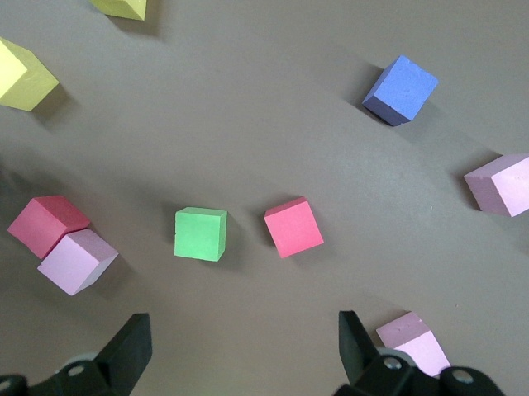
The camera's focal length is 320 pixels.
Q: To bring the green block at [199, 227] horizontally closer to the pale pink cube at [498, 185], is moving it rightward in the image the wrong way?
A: no
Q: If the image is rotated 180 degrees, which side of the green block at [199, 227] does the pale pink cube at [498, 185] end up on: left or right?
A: left
